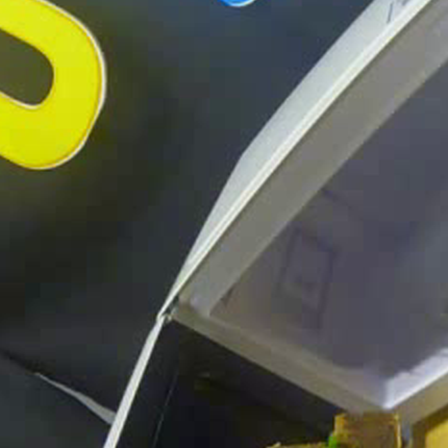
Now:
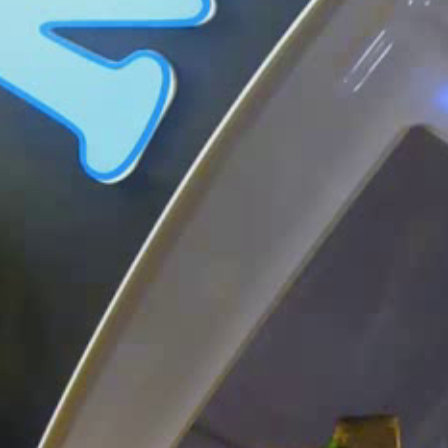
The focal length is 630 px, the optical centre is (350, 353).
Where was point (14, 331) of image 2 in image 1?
[147, 104]
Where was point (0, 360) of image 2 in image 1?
[131, 127]
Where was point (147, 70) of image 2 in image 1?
out of view
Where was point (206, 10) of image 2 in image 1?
out of view
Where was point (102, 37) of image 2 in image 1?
out of view
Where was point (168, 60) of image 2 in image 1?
out of view
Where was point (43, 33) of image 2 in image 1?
out of view
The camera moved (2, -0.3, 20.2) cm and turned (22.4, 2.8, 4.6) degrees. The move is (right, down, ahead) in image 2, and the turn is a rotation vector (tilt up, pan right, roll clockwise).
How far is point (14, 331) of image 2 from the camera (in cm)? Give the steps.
Match in image 1: (147, 104)
Lens distortion: too large to triangulate
Depth by eye ~ 50.6 cm
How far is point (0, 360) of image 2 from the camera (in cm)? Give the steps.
Match in image 1: (131, 127)
Lens distortion: too large to triangulate
Depth by eye ~ 52.0 cm
